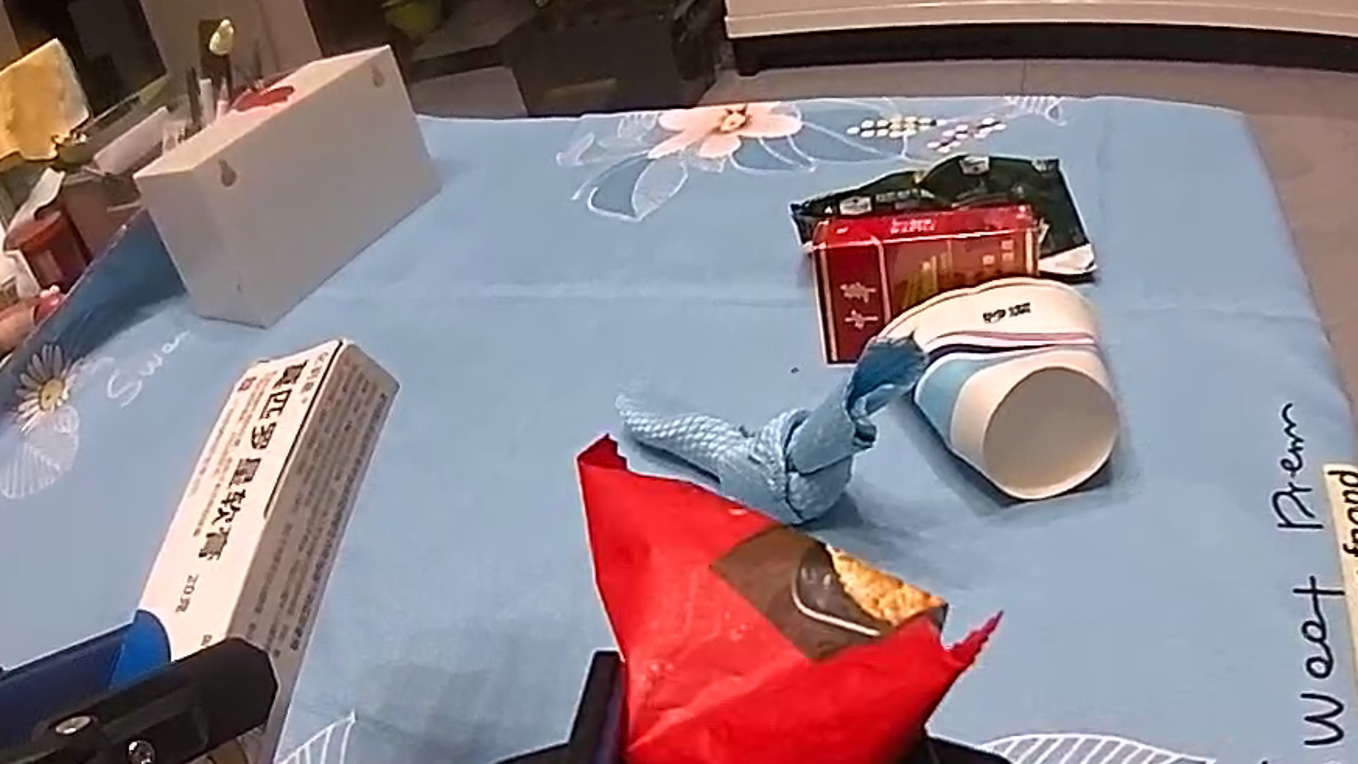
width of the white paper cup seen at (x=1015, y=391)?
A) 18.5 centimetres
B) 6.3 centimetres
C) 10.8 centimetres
B

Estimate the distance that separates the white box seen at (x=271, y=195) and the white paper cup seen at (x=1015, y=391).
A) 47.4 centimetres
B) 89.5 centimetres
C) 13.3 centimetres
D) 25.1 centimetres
A

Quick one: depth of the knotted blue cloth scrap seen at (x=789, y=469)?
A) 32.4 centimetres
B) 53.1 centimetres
A

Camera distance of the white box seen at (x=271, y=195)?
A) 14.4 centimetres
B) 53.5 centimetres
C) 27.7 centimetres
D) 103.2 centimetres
B

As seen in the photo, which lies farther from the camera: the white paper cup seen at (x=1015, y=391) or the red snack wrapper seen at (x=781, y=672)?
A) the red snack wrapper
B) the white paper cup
B

